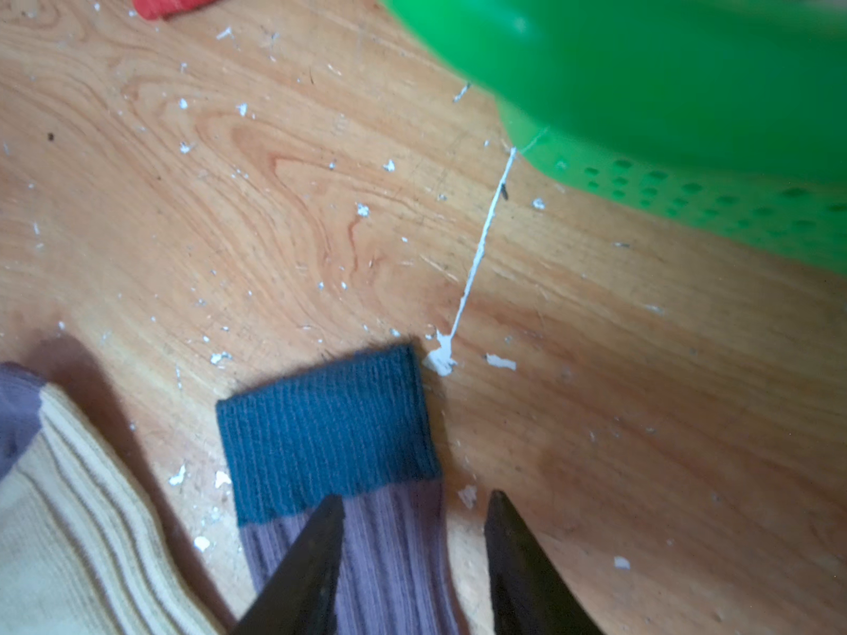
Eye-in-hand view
[request] What is the depth gap between the gripper fingertips and the matching sock @ <326, 433>, along the approach direction only (cm)? Leave out the unit.
[reply] 2.9
[request] Relative to my gripper, is the matching sock @ <326, 433> on the left or the right?
[reply] left
